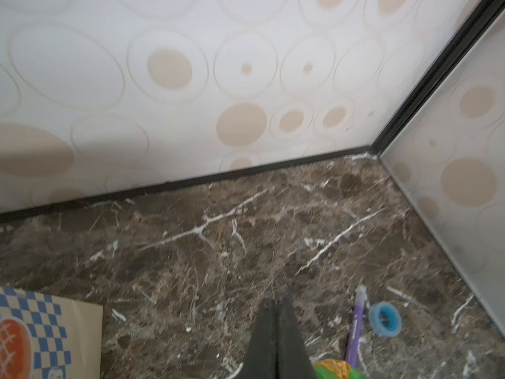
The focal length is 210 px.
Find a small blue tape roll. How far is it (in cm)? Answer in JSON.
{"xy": [385, 319], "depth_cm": 37.2}
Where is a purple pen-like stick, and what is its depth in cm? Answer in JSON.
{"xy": [360, 294], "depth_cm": 38.8}
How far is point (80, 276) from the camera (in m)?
0.330
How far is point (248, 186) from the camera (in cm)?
47.2
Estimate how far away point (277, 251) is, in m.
0.408
